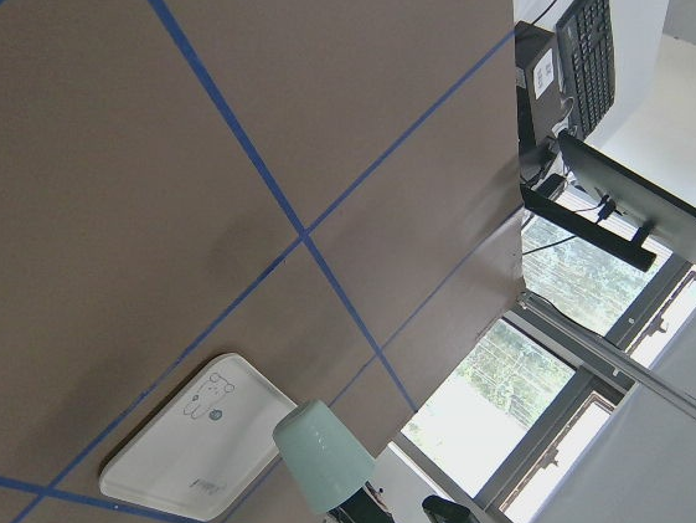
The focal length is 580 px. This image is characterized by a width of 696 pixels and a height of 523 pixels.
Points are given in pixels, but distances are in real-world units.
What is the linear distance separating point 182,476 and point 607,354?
3.091 ft

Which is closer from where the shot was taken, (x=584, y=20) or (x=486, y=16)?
(x=486, y=16)

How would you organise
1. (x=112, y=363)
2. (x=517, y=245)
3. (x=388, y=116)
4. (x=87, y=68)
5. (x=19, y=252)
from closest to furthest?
(x=87, y=68)
(x=19, y=252)
(x=112, y=363)
(x=388, y=116)
(x=517, y=245)

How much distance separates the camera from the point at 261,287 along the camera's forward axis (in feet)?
2.282

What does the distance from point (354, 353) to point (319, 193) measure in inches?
14.69

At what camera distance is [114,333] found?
573 mm

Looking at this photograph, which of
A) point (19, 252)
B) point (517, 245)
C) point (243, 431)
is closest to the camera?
point (19, 252)

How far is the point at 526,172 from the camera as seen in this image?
1198mm

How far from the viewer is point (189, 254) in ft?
1.917

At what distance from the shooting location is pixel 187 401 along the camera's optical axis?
0.710 meters

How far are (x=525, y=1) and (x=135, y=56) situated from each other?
689 mm

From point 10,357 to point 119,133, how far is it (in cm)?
22.2

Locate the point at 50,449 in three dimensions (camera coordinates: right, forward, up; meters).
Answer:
(-0.310, 0.598, -0.195)

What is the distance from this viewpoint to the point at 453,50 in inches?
27.64

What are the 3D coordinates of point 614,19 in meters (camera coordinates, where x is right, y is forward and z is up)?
(0.532, 1.145, 0.482)

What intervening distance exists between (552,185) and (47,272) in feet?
3.856

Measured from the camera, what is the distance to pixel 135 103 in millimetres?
457

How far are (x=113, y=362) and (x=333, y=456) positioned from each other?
26.5 cm

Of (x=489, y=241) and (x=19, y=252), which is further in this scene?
(x=489, y=241)

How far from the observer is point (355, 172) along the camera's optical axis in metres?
0.700

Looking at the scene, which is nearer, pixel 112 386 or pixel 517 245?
pixel 112 386

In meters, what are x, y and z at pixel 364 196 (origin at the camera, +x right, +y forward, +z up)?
(0.021, 0.740, 0.083)

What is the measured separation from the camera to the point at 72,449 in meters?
0.622
